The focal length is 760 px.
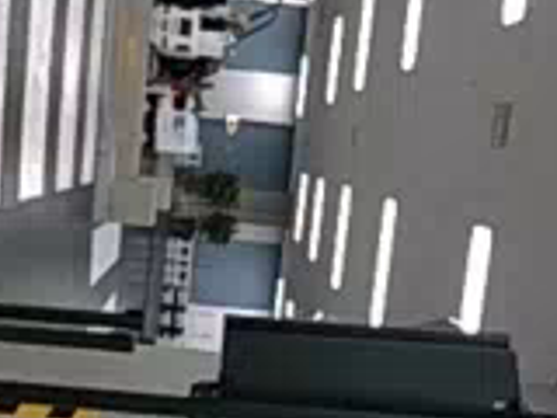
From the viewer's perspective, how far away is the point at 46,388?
5.494 ft

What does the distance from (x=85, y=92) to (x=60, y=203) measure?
39.54 inches

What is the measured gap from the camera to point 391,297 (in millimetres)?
6485

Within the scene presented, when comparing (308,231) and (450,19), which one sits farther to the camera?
(308,231)

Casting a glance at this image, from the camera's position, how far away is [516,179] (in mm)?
4198

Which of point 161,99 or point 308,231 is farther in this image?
point 308,231

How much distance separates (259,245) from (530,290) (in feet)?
31.27

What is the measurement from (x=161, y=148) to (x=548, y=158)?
6.27m

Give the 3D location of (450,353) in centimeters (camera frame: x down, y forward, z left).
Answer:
(35.0, 183.4, -41.0)

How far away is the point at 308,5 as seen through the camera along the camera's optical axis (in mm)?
13133

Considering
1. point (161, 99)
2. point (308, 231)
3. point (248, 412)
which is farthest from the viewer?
point (308, 231)

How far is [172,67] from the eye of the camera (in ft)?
33.82

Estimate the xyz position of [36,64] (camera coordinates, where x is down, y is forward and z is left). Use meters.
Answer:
(-0.827, 4.262, 1.389)

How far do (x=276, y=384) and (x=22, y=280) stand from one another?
3049 mm

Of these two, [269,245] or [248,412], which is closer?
[248,412]

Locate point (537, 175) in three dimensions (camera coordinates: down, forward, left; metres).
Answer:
(-0.160, 3.932, -1.295)

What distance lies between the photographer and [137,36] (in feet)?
24.27

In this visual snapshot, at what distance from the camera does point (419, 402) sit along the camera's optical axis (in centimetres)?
177.5

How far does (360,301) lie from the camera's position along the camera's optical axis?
7516mm

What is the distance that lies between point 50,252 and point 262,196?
8305mm

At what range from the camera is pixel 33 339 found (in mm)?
2428

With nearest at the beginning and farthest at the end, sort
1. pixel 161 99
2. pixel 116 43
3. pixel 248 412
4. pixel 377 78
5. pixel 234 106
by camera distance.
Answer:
pixel 248 412
pixel 116 43
pixel 377 78
pixel 161 99
pixel 234 106

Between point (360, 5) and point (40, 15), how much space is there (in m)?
5.75
